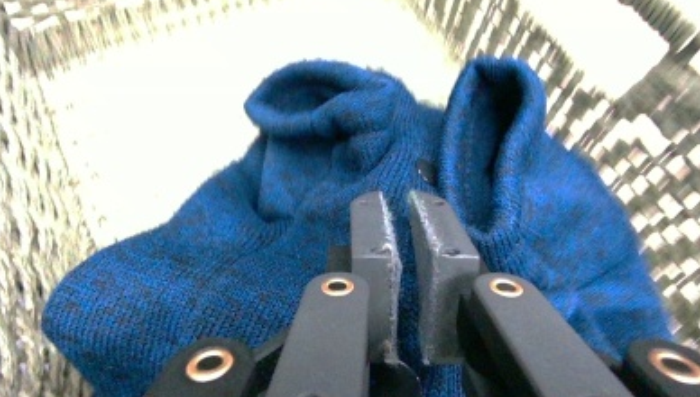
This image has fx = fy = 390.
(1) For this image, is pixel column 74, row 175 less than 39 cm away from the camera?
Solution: yep
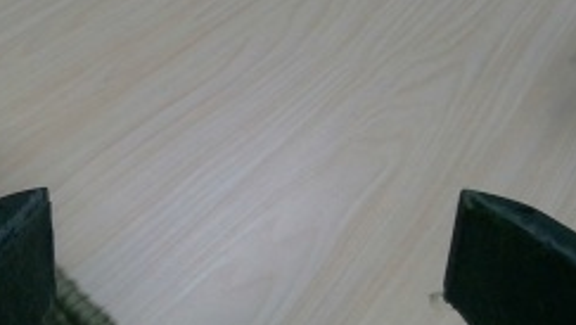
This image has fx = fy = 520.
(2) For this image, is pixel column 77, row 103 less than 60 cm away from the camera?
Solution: yep
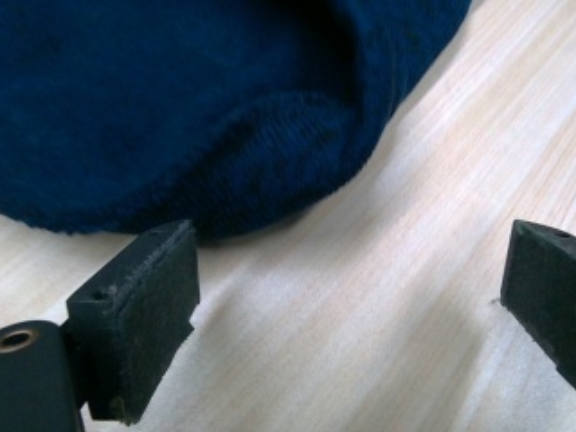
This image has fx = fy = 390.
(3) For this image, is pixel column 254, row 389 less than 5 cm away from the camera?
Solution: nope
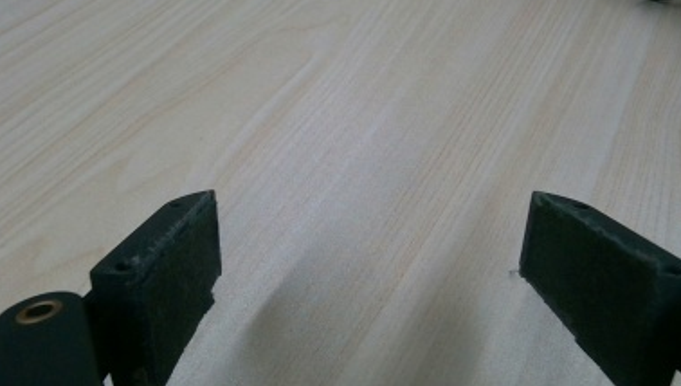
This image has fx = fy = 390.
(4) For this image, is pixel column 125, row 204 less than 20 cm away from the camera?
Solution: yep
